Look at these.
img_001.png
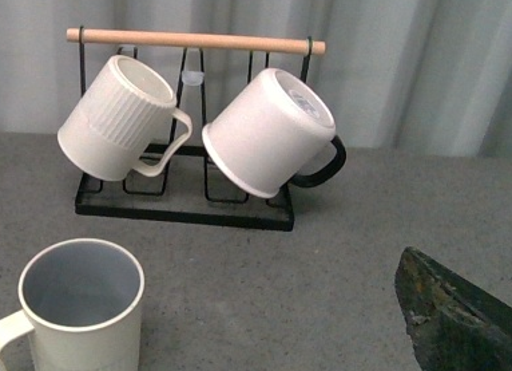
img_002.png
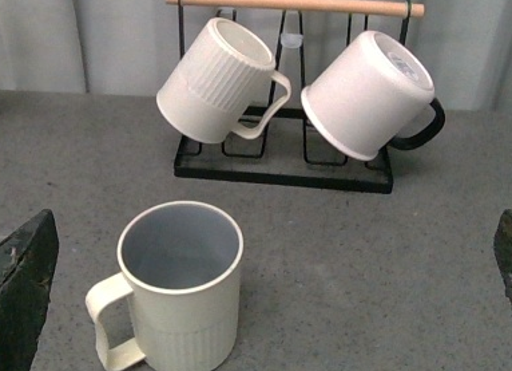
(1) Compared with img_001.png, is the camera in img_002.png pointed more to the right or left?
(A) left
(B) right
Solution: (A) left
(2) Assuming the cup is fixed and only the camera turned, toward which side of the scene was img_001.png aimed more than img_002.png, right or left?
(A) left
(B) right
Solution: (B) right
